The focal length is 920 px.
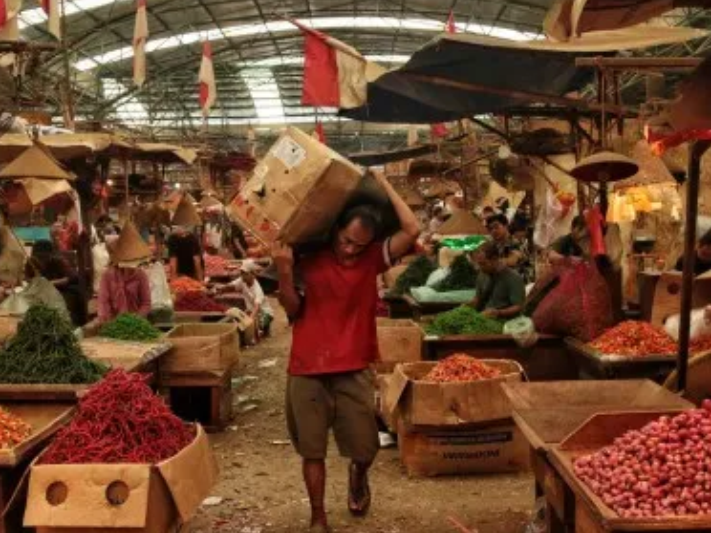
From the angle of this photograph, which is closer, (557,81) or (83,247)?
(557,81)

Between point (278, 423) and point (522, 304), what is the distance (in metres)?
2.48

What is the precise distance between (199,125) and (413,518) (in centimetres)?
3794

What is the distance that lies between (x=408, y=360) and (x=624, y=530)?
5.04 meters

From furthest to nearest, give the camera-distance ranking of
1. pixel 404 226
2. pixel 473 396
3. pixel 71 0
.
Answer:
pixel 71 0, pixel 473 396, pixel 404 226

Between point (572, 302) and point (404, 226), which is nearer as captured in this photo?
point (404, 226)

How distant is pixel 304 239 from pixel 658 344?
3.39m

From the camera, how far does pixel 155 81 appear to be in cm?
3210

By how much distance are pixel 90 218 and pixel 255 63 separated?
23.0 metres

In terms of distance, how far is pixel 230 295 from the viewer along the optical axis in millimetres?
12927

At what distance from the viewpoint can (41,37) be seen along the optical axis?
76.2 ft

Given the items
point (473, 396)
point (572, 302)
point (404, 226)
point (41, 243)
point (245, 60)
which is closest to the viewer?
point (404, 226)

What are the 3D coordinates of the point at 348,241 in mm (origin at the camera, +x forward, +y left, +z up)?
(5008, 40, 134)

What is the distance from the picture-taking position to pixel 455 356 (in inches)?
274

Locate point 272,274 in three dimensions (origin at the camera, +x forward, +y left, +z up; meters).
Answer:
(6.32, 0.57, -0.05)

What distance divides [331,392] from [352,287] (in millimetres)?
626

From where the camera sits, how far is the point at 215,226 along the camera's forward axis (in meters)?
23.7

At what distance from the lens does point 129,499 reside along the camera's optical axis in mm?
3909

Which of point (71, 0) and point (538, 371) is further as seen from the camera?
point (71, 0)

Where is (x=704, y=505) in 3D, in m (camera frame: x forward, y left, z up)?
(3.21, -1.18, -0.81)

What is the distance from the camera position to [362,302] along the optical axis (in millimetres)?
5137

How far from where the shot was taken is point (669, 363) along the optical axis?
6.90 metres

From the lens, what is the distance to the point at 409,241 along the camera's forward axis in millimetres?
5027
